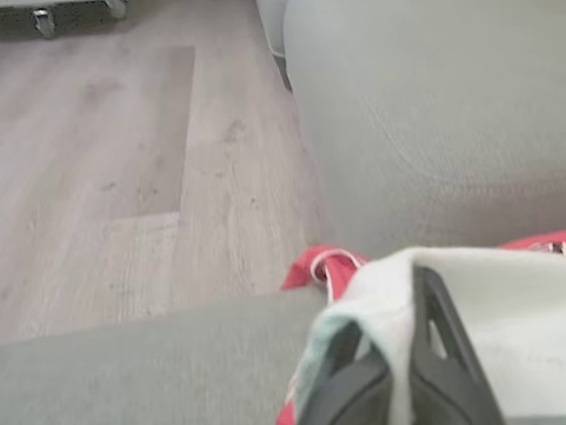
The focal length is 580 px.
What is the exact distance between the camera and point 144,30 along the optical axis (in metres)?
2.42

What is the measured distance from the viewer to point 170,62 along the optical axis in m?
2.02

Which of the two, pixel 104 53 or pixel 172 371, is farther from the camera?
pixel 104 53

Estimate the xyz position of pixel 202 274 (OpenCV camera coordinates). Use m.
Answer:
(-0.127, 0.103, 0.982)

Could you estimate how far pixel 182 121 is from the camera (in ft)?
5.14

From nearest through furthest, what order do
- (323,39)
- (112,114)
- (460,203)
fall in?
(460,203) → (323,39) → (112,114)

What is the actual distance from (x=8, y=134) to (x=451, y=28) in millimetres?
1185

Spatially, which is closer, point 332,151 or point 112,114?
point 332,151

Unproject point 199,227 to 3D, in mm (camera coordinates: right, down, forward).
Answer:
(-149, 29, 1107)

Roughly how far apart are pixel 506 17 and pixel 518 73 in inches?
11.70

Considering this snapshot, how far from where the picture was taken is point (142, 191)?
1.25m

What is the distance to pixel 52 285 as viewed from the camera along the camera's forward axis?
3.287ft

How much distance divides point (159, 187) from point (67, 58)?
1113 millimetres

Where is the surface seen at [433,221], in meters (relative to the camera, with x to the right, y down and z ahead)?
(0.136, 0.008, 0.510)

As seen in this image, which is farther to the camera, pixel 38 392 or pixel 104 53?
pixel 104 53

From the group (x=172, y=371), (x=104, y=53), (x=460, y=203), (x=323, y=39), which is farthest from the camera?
(x=104, y=53)

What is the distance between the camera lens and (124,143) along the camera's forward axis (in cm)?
147.1

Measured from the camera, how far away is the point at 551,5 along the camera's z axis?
3.170 feet

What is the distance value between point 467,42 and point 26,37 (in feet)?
6.99

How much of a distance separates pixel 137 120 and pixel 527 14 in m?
1.03

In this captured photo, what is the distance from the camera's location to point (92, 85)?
1864 millimetres

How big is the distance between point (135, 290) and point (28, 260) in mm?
227

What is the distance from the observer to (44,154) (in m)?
1.46
